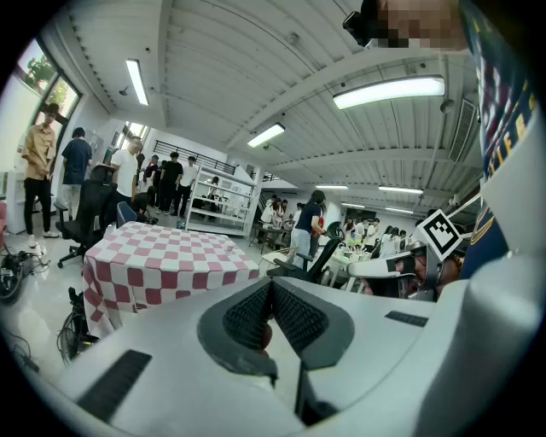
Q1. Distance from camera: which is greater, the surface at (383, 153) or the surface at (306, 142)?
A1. the surface at (306, 142)

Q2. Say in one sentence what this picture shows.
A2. It shows a gripper's view of a busy, white-walled indoor workspace with groups of people, a cloth-covered table, office chairs and shelving.

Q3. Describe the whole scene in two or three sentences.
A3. A wide fisheye view looks past a gripper's dark jaws into a large, bright white room with long ceiling lights and many people standing or gathered around. A table with a checked cloth is on the left, with office chairs and white shelving behind it. On the right, close to the camera, are a person's patterned clothing and a black-and-white square marker.

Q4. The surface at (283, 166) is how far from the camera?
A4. 430cm

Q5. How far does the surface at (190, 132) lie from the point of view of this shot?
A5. 297cm

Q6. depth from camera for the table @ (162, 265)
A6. 40cm

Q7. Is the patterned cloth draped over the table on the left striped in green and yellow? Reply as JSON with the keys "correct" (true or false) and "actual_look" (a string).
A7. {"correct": false, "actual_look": "checked in red-pink and white"}

